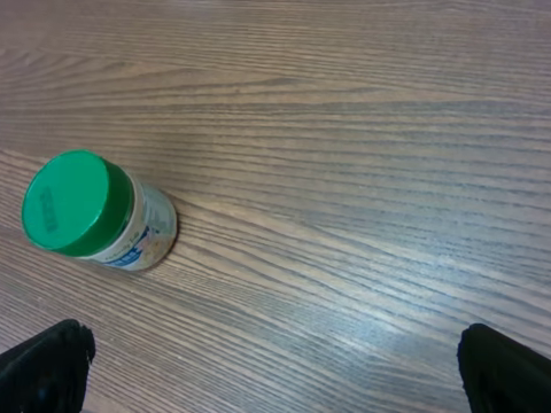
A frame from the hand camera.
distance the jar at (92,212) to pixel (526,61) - 0.313 m
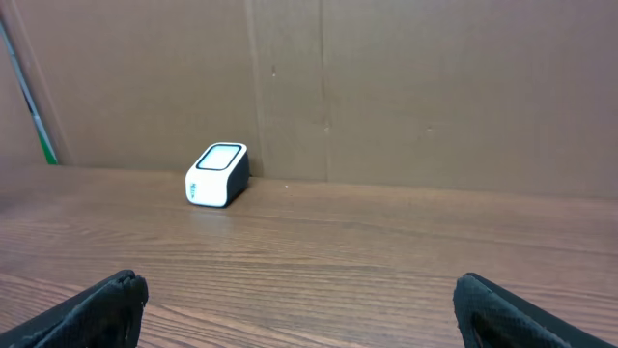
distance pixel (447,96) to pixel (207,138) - 0.514 m
